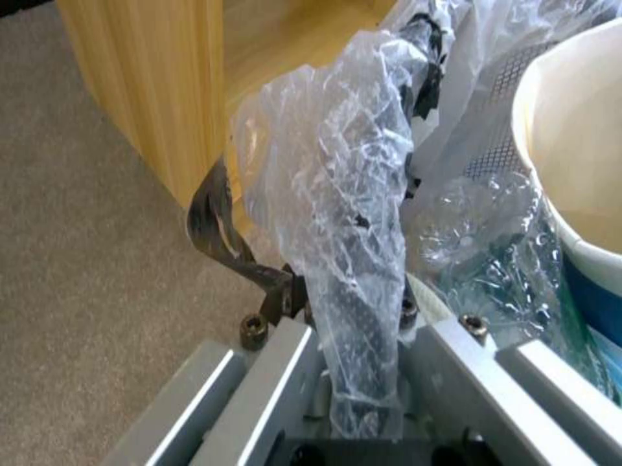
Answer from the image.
Give the depth of the surface at (56,366) relative to the camera. A rough figure will do. Tell me briefly.
The surface at (56,366) sits about 41cm away.

Looking at this photo, would you say the surface at (103,167) is nearer to the camera than the surface at (40,308)? Answer yes or no.
no

How far away does the surface at (76,167) sit from the point where this was shot? A rough figure will do. Tell me briefly.
53cm.

What's the depth to the surface at (109,103)? A rough figure will do. Tell me briefly.
55cm or so.

What is the distance between the camera and the surface at (97,35)? A rough figure will do. Tell me briefly.
That's 47cm.

What's the range from the camera to the surface at (168,189)? A rough figure will do. Tell me briefly.
55cm.

